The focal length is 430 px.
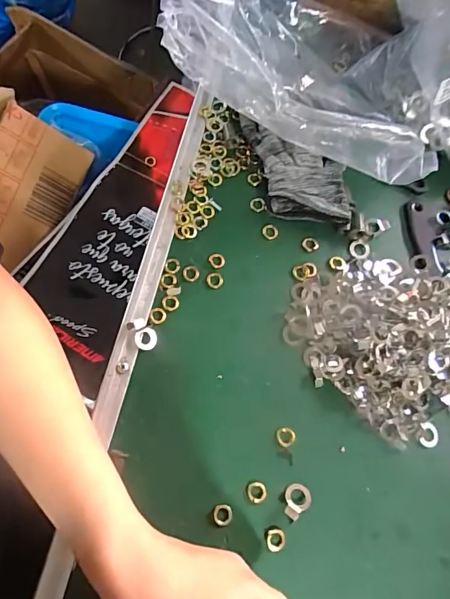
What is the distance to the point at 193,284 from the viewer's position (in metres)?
0.337

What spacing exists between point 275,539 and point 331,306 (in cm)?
17.0

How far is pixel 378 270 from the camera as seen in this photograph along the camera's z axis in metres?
0.364

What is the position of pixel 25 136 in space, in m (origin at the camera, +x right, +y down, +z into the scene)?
(-0.231, -0.188, 0.461)

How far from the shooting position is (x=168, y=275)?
334 mm

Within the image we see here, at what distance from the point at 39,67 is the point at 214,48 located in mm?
726

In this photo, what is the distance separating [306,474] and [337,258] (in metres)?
0.171

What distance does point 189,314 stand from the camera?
0.329 metres

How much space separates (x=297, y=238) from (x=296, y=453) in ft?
0.559

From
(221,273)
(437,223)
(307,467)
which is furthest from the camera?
(437,223)

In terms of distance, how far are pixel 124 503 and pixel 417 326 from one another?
0.234m

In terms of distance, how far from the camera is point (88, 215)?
0.464m

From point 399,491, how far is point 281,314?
146 mm

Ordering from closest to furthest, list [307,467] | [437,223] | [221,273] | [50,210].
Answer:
[307,467] → [221,273] → [437,223] → [50,210]

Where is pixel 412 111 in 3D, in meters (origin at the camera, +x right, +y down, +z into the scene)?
(0.163, -0.169, 0.396)

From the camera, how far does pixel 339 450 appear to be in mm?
316

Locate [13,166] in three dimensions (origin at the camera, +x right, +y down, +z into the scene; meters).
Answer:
(-0.245, -0.154, 0.460)

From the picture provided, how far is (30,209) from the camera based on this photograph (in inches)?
18.81

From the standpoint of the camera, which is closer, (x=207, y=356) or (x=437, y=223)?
(x=207, y=356)

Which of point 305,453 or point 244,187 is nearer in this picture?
point 305,453

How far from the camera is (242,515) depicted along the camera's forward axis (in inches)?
11.38

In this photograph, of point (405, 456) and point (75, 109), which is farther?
point (75, 109)

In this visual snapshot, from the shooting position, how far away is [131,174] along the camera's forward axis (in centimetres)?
47.8
